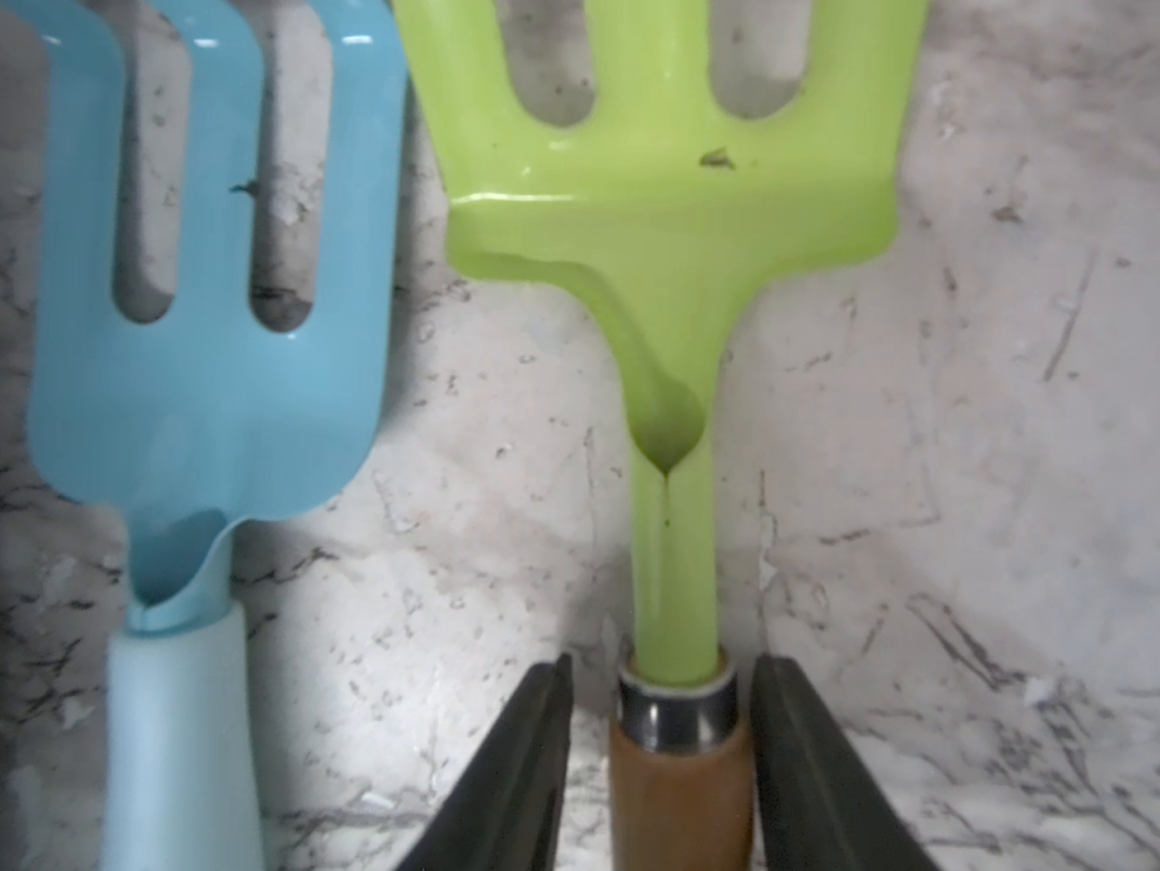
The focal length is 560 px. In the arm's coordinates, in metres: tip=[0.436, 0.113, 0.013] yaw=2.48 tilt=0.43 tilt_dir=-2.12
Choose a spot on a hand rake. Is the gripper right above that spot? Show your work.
Hand rake: pixel (665, 209)
Where the gripper would land: (650, 699)
Offset right in the image ≈ 0.003 m
Offset up in the image ≈ 0.076 m
Image right, in the arm's axes = (cos(yaw), sin(yaw)) = (cos(2.48), sin(2.48)) = (-0.789, 0.614)
Image up, in the arm's axes = (-sin(yaw), cos(yaw)) = (-0.614, -0.789)
Move = offset right × image right + offset up × image up = 0.003 × (-0.789, 0.614) + 0.076 × (-0.614, -0.789) = (-0.049, -0.058) m
New position = tip + move = (0.436, 0.113) + (-0.049, -0.058) = (0.387, 0.055) m
Distance to move = √((-0.049)² + (-0.058)²) = 0.076 m
Lined up (within 0.02 m)? 0.076 ≥ 0.02, so no
